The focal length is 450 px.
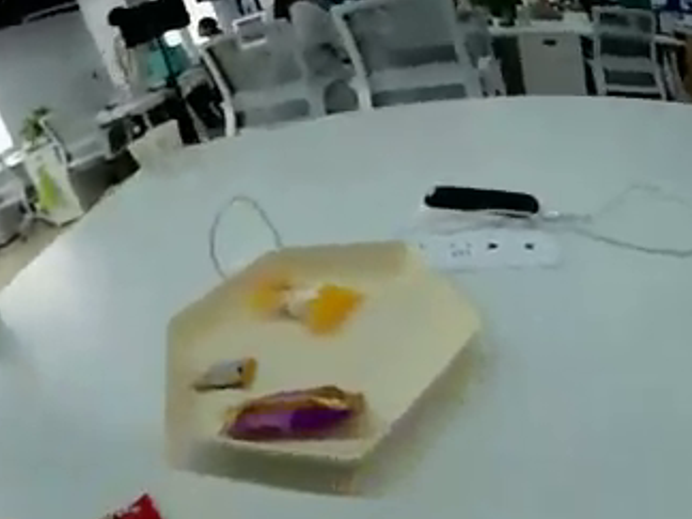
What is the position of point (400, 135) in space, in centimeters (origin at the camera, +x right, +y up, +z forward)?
(9.2, 19.8, 70.5)

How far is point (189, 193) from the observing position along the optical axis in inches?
27.11

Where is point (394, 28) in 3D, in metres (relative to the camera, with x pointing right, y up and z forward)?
(0.219, 0.859, 1.534)

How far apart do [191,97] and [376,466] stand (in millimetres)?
3989

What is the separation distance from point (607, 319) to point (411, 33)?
153.3 cm

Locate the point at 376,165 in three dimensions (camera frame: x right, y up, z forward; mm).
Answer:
(45, 126, 602)

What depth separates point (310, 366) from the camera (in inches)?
11.42

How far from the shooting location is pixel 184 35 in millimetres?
3474

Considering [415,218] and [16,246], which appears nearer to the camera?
[415,218]

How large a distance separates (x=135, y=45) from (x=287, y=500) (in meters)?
3.94

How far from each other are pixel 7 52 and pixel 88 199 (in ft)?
9.50

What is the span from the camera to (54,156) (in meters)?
3.03

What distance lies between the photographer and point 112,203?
0.77 m

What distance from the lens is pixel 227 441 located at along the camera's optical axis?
0.688ft

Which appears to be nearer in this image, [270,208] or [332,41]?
[270,208]

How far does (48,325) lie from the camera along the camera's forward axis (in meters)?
0.42

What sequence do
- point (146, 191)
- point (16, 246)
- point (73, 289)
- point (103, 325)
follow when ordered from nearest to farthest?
point (103, 325) < point (73, 289) < point (146, 191) < point (16, 246)

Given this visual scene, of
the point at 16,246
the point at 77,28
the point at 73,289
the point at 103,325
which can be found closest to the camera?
the point at 103,325

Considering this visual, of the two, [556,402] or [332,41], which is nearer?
[556,402]

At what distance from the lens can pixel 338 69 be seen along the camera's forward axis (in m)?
2.00

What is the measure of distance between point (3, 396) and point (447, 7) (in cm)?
166.8

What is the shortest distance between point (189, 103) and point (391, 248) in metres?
3.80

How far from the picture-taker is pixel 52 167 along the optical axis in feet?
10.12
